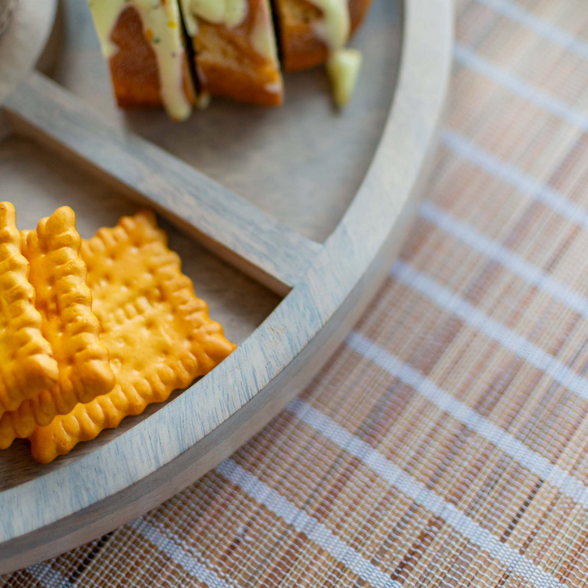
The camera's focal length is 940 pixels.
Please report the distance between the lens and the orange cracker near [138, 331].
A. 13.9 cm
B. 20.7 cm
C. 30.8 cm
B
